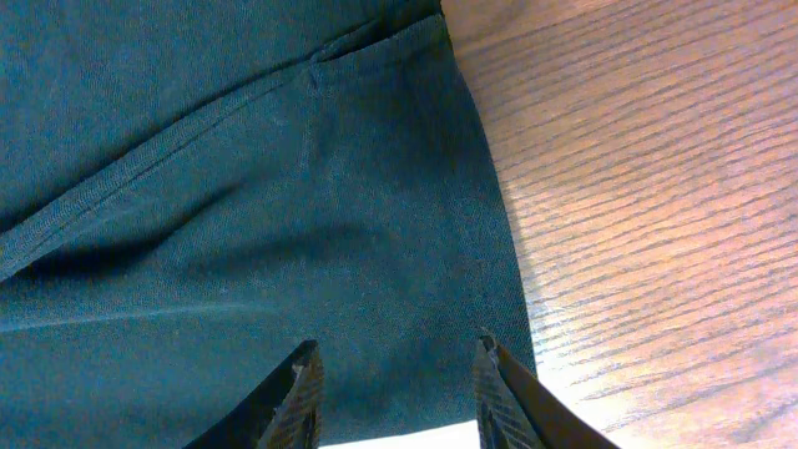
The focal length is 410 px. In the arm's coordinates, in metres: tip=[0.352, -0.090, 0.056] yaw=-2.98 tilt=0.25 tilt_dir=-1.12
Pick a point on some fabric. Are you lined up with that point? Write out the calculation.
Fabric: pixel (253, 210)
Spot straight below the gripper: (408, 280)
Error right in the image ≈ -0.061 m
Error up in the image ≈ 0.027 m
Image right, in the arm's axes = (cos(yaw), sin(yaw)) = (cos(-2.98), sin(-2.98)) = (-0.987, -0.161)
Image up, in the arm's axes = (-sin(yaw), cos(yaw)) = (0.161, -0.987)
Move = error right × image right + error up × image up = -0.061 × (-0.987, -0.161) + 0.027 × (0.161, -0.987) = (0.065, -0.017) m
Goal = tip + move = (0.352, -0.090) + (0.065, -0.017) = (0.417, -0.107) m
Length of the move = √(0.065² + (-0.017)²) = 0.067 m
Lined up (within 0.02 m)? 0.067 ≥ 0.02, so no
